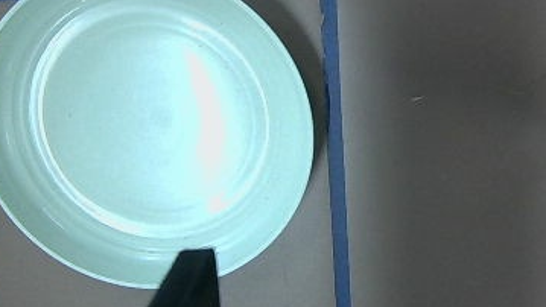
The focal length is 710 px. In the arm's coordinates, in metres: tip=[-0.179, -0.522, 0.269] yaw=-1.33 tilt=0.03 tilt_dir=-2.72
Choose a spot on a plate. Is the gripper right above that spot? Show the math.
Plate: at (142, 119)
Going straight down, the gripper lands at: (405, 53)
Error right in the picture ~ -0.158 m
Error up in the picture ~ -0.036 m
Picture right, in the arm's axes = (cos(yaw), sin(yaw)) = (cos(-1.33), sin(-1.33)) = (0.238, -0.971)
Picture up, in the arm's axes = (-sin(yaw), cos(yaw)) = (0.971, 0.238)
Move = error right * picture right + error up * picture up = -0.158 * (0.238, -0.971) + (-0.036) * (0.971, 0.238) = (-0.073, 0.145) m
Target = tip + move = (-0.179, -0.522) + (-0.073, 0.145) = (-0.252, -0.377) m
Length of the move = sqrt((-0.073)**2 + 0.145**2) = 0.162 m
Lined up (within 0.02 m)? 0.162 >= 0.02, so no
